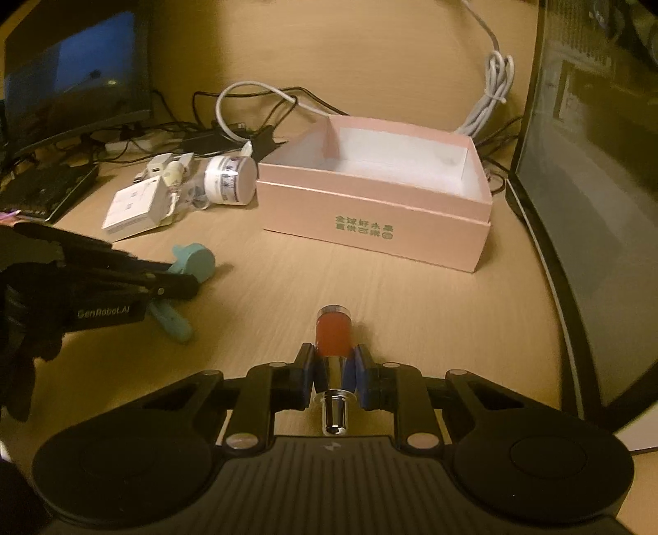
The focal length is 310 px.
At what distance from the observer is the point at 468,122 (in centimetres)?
37.2

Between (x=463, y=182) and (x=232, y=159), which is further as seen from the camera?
(x=463, y=182)

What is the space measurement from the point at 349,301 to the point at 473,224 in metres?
0.115

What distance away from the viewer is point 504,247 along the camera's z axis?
28.1 centimetres

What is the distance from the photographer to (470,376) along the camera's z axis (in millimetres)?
84

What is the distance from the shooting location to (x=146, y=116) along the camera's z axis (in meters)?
0.358

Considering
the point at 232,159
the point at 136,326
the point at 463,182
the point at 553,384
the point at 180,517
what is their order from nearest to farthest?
1. the point at 180,517
2. the point at 553,384
3. the point at 136,326
4. the point at 232,159
5. the point at 463,182

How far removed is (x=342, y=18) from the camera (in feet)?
1.104

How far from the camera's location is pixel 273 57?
40.2cm

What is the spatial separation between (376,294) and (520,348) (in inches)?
4.69

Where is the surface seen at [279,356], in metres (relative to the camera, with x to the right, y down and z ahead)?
(-0.035, 0.050, 0.190)

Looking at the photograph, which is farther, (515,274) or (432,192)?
(515,274)

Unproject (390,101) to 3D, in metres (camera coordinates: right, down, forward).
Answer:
(0.087, -0.270, 0.411)

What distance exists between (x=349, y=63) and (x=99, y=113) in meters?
0.444

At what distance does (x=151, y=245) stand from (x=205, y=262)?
0.104 meters

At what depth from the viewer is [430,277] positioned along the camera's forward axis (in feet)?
0.806

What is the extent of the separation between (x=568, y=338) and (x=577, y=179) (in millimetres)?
133

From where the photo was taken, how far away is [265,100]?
1.497 ft

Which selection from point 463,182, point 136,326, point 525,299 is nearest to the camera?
point 136,326

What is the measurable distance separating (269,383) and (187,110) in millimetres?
615

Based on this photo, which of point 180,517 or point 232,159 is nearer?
point 180,517

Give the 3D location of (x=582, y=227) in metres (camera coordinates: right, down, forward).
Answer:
(0.192, -0.038, 0.175)

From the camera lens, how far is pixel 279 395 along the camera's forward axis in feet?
0.293
